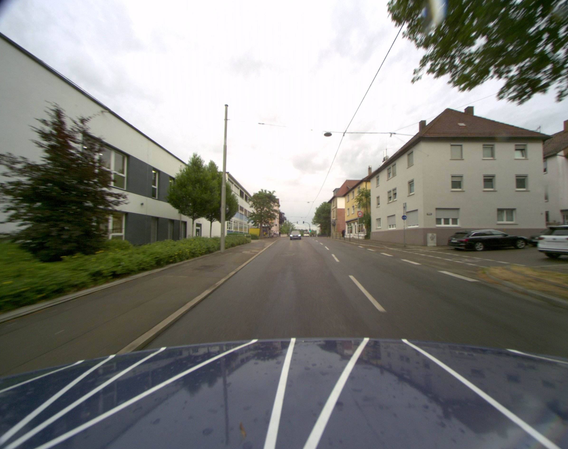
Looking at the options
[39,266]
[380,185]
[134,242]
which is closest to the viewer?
[39,266]

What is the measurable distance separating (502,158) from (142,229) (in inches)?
1216

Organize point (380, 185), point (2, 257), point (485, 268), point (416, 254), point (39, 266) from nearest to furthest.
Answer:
point (2, 257) → point (39, 266) → point (485, 268) → point (416, 254) → point (380, 185)

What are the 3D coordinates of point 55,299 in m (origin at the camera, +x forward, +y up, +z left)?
(4.77, -1.58, 4.82)

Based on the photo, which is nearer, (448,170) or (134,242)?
(134,242)

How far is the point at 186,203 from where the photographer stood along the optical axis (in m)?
17.2

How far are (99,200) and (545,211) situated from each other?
3773cm

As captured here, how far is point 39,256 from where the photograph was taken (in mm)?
7076

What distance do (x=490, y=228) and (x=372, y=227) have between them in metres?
13.7

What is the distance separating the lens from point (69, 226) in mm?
7747

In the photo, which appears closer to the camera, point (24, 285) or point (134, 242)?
point (24, 285)

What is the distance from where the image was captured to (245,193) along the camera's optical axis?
4823 centimetres

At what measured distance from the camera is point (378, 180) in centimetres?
2910

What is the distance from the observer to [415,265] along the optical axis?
8990 millimetres

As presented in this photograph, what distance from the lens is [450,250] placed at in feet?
52.1

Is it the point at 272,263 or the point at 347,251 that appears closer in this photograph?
the point at 272,263

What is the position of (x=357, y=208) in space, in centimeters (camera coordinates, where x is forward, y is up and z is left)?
(3736, 279, -1303)

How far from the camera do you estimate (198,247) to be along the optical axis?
11722 mm

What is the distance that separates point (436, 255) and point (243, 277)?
39.9 feet

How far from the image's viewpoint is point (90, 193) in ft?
27.5

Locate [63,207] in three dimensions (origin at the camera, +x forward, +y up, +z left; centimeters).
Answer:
(782, 57, 753)

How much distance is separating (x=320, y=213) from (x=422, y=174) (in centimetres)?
5201

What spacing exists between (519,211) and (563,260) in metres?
11.2
